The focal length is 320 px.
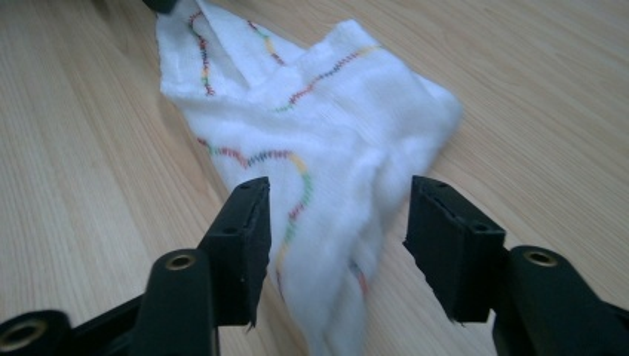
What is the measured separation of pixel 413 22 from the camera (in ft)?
0.915

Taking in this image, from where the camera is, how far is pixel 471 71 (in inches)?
9.77

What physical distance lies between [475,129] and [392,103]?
0.083 m

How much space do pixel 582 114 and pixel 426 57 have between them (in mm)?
118

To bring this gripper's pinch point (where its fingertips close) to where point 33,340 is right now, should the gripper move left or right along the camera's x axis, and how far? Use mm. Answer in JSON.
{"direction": "left", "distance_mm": 55}

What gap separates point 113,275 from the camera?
154mm

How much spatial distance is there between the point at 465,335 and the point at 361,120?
11.4 centimetres

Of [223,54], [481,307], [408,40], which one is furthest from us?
[408,40]

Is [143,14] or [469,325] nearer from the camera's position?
[469,325]

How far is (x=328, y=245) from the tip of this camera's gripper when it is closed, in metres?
0.021

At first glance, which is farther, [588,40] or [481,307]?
[588,40]

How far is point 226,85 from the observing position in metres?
0.206

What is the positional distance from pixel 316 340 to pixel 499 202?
134 millimetres

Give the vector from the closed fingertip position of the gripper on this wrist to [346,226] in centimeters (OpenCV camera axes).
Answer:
(0.4, 1.0, 1.4)

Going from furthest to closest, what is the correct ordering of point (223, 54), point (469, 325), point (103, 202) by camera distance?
point (223, 54) → point (103, 202) → point (469, 325)

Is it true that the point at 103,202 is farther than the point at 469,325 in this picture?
Yes

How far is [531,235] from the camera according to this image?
17.7cm

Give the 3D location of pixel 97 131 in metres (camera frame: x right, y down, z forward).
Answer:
(-0.135, -0.030, 0.199)

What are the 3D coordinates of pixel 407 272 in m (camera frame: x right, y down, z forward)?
(0.047, 0.047, 0.162)

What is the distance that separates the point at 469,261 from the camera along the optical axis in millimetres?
68

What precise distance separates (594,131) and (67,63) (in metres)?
0.375

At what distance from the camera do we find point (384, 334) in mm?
146

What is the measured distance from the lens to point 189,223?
6.70 inches

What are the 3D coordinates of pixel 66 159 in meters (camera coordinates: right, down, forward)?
(-0.145, -0.011, 0.187)

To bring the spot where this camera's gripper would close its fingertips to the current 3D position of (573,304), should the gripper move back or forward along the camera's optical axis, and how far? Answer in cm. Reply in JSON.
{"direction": "back", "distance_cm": 5.9}

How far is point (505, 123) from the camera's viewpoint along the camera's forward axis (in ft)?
0.724

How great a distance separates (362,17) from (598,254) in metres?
0.238
